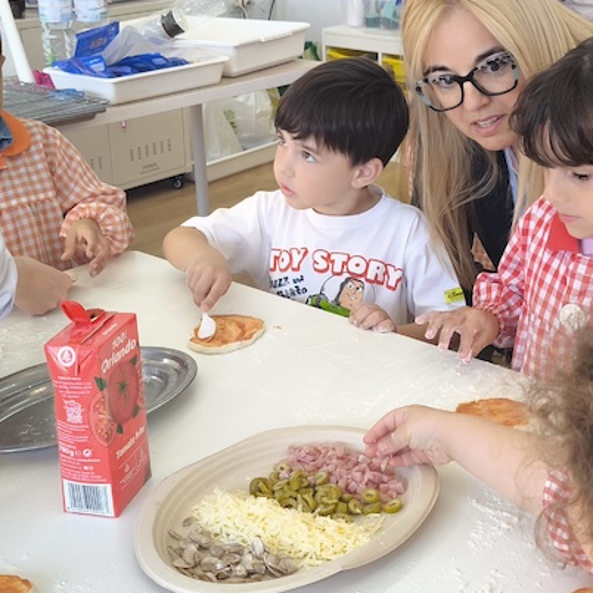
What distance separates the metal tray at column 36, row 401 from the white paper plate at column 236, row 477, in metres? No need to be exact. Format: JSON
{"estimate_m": 0.3}
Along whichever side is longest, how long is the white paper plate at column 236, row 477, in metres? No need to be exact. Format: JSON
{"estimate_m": 0.3}
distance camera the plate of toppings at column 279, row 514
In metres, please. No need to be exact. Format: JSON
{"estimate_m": 1.4}
